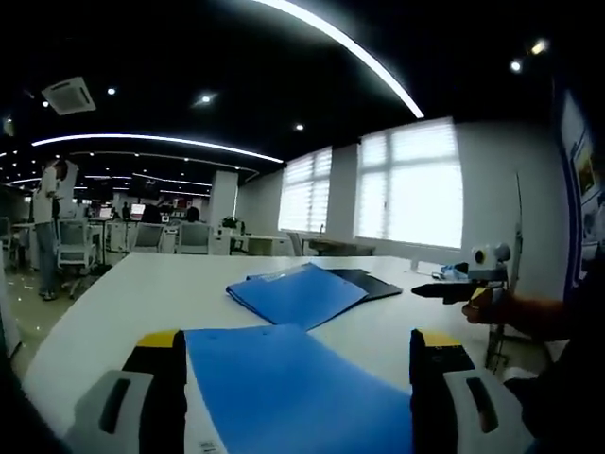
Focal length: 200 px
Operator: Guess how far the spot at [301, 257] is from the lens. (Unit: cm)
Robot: 134.1 cm
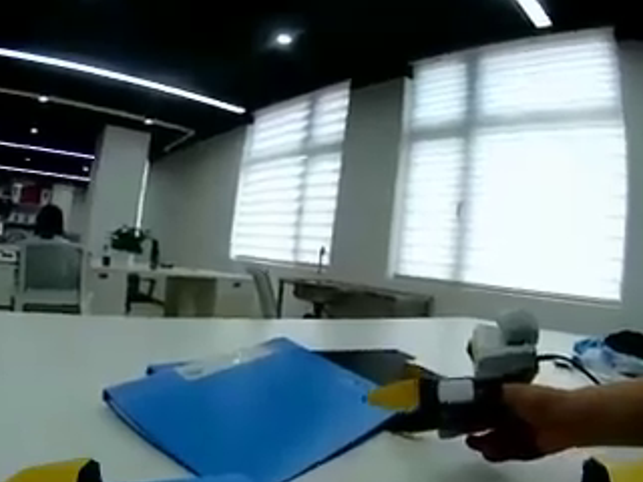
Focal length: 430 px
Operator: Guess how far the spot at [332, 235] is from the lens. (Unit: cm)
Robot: 378.8 cm
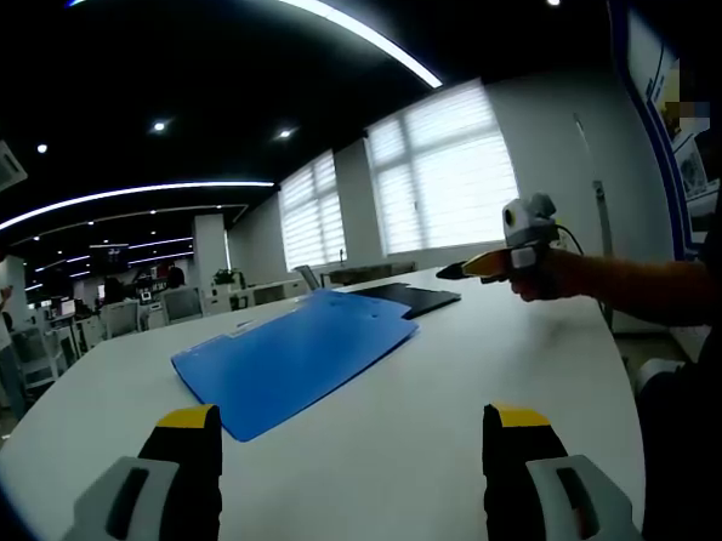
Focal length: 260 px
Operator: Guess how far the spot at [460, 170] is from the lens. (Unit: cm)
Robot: 233.5 cm
